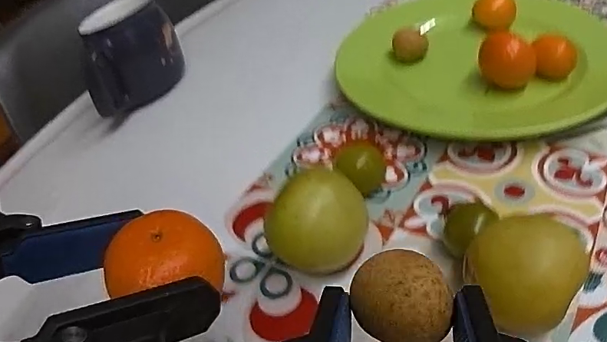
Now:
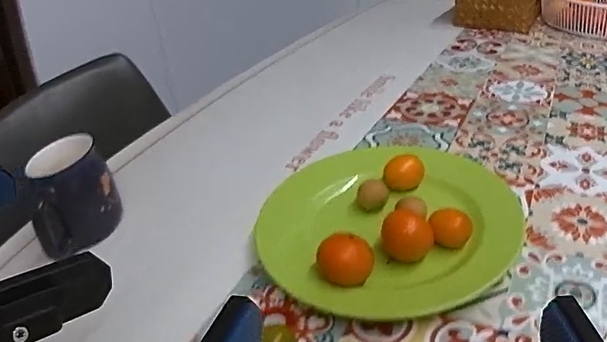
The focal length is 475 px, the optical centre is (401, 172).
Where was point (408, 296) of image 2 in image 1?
[512, 118]
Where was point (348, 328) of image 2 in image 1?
[443, 155]
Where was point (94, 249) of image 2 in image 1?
[154, 106]
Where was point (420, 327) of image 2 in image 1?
[526, 153]
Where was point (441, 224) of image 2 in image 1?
[545, 48]
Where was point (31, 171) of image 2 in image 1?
[85, 28]
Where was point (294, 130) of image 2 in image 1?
out of view
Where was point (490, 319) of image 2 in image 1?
[602, 149]
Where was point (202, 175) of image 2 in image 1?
[272, 31]
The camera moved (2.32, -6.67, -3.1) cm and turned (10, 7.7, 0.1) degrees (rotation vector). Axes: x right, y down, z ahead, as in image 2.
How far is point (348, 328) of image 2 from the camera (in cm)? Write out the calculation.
Match in image 1: (443, 155)
Lens distortion: too large to triangulate
Depth by eye ≈ 30.8 cm
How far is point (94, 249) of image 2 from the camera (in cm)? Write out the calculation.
Match in image 1: (154, 106)
Lens distortion: too large to triangulate
Depth by eye ≈ 37.6 cm
